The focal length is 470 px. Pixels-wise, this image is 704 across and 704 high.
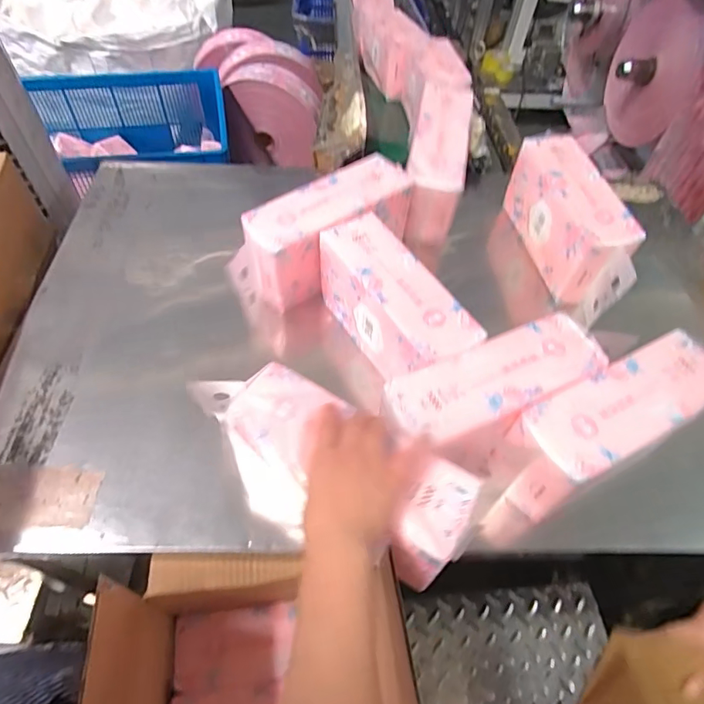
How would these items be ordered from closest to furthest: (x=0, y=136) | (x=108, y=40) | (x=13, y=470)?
(x=13, y=470) < (x=0, y=136) < (x=108, y=40)

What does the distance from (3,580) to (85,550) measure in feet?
1.387

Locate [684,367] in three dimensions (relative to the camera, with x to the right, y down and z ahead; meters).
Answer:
(0.375, 0.018, 0.534)

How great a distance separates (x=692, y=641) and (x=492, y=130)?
2196 mm

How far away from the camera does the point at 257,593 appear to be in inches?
24.83

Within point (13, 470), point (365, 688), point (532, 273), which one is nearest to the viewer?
point (365, 688)

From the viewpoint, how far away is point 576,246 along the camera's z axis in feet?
2.198

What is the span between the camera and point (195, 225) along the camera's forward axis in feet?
2.749

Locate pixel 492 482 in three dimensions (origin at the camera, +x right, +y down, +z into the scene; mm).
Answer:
(163, 152, 552)

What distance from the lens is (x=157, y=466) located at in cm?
57.6

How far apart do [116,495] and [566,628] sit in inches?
27.64

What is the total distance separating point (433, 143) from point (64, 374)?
2.120 ft

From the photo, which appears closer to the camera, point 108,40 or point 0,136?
point 0,136

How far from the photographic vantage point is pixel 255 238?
63.8 cm

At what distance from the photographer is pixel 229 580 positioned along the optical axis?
0.535 m

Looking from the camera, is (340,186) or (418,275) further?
(340,186)

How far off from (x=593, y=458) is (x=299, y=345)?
46.7 centimetres

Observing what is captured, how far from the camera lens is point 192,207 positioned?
0.857 metres

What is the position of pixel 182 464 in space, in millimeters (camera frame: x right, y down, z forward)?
(-208, 138, 580)

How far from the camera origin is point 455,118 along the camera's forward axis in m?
0.774

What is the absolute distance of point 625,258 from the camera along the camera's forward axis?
2.152ft

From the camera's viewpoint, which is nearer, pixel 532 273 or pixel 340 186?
pixel 340 186

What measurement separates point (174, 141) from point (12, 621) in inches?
64.90
